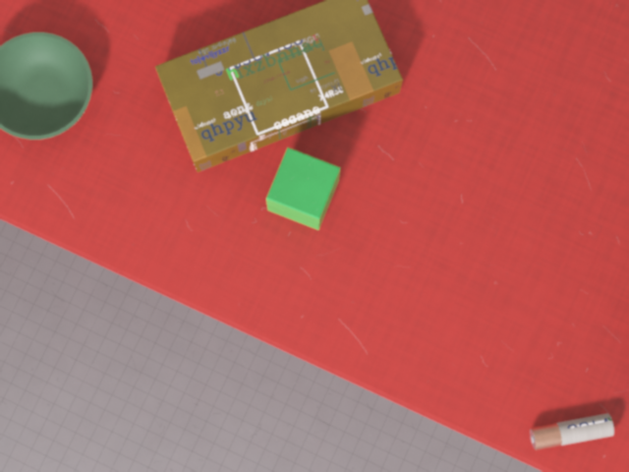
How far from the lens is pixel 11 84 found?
1.007m

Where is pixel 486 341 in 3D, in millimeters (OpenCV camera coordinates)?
(144, 88, 974)

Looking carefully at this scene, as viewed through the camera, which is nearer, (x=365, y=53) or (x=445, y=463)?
(x=365, y=53)

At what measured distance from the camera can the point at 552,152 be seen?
1006mm

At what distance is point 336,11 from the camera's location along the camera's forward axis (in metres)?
0.989

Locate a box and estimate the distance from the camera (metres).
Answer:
(278, 80), 0.977 metres

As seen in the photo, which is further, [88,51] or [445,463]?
[445,463]

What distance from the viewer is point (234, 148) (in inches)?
38.40

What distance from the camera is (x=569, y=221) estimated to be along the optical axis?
0.994 meters

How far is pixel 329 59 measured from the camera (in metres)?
0.981

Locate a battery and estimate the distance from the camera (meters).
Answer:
(571,432), 0.942 meters

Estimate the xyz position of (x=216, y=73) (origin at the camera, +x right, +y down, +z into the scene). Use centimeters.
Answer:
(-8.2, -13.6, 97.8)

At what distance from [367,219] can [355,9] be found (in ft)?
0.585

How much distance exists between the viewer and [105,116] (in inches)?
39.71

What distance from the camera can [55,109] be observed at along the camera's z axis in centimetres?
100.5

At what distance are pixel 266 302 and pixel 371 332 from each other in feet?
0.300

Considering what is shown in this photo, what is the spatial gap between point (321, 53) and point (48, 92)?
23.9 centimetres

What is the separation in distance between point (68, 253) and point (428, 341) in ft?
2.516
